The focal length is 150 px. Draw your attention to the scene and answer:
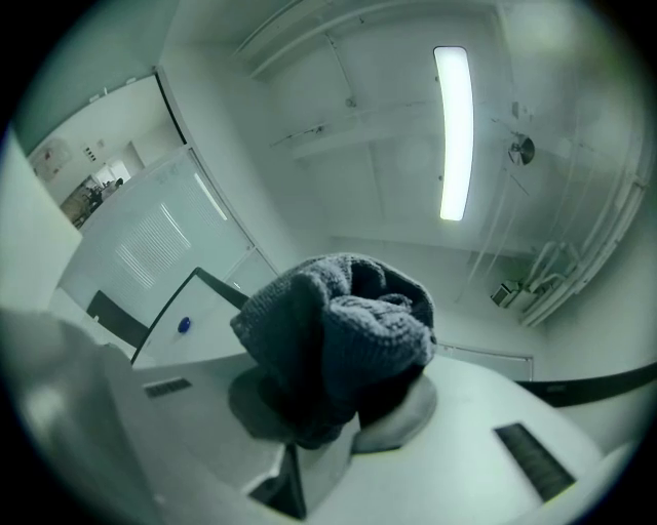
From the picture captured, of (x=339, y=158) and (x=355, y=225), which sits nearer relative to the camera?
(x=339, y=158)

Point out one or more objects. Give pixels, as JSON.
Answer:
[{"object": "dark grey knitted cloth", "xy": [334, 345]}]

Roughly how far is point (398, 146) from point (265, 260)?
212.5 centimetres

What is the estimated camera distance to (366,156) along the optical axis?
5.486 ft

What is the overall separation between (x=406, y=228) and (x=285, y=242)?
5.901 ft

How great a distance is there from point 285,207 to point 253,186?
55.1cm

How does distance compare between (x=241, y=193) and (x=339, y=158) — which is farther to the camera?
(x=339, y=158)

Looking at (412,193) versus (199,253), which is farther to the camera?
(412,193)

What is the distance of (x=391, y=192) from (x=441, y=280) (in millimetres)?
1406

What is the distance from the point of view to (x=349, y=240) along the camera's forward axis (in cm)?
287.9

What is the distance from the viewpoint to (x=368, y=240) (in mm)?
2730

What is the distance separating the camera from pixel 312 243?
262.4cm

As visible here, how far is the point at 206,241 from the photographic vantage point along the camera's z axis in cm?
127.9

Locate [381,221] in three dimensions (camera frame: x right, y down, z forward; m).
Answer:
(0.754, -0.642, 2.328)

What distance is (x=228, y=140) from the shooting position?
1.20m

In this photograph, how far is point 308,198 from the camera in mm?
2362

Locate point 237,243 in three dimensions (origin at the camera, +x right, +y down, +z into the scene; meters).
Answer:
(-1.068, -0.217, 1.566)

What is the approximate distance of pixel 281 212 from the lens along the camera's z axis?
6.563ft
